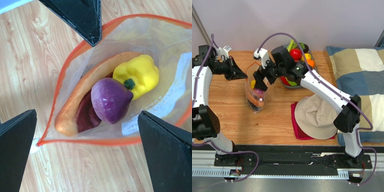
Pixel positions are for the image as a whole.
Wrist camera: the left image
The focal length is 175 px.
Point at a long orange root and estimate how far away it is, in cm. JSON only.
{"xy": [76, 106], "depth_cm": 29.9}
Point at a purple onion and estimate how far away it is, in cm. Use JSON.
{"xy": [110, 100], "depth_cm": 26.3}
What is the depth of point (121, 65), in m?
0.313
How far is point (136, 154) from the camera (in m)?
0.376
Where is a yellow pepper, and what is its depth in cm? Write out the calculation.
Pixel: (139, 74)
Endpoints: (128, 61), (147, 92)
Span in pixels = √((147 − 128)² + (92 − 61)²) = 36 px
True span ≈ 6.3 cm
Distance from the camera = focal length × true span / span in pixels = 175 × 6.3 / 36 = 30.6 cm
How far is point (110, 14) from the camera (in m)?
0.448
